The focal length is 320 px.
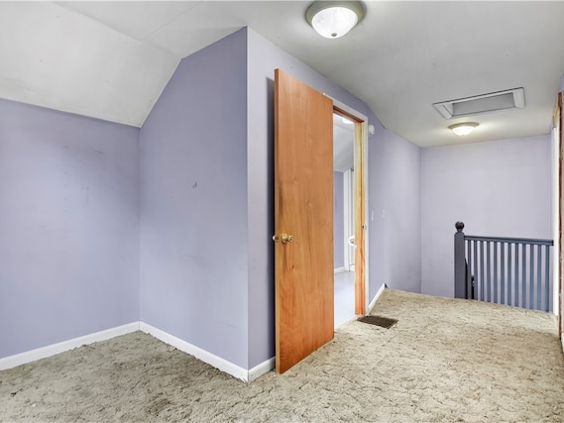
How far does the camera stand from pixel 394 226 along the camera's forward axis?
14.9 feet

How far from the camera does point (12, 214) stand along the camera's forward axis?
230 cm

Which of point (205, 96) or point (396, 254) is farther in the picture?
point (396, 254)

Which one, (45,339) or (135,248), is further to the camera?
(135,248)

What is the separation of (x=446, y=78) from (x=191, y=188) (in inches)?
93.2

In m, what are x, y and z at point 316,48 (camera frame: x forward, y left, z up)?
(2.28, -0.25, 1.16)

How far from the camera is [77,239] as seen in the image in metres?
2.61

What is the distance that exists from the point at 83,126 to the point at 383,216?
3.28m

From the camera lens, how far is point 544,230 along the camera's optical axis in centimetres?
477

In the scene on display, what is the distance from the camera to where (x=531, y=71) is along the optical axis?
257cm

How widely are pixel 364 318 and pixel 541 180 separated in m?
3.82

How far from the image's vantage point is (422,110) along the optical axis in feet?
11.9

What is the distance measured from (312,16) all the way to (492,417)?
94.8 inches

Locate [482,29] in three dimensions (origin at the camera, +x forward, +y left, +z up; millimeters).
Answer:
(1995, -1272, 1156)

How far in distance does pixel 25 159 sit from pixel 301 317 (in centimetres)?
228

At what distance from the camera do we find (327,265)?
2622 mm

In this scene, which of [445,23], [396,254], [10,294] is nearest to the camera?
[445,23]

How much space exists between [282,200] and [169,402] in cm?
137

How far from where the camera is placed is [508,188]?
16.5 feet

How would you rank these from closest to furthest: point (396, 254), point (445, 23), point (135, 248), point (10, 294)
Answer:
point (445, 23) → point (10, 294) → point (135, 248) → point (396, 254)

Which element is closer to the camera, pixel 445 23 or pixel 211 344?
pixel 445 23

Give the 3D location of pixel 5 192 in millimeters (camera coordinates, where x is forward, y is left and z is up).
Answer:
(2268, 1893, 129)

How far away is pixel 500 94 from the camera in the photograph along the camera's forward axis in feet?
10.3
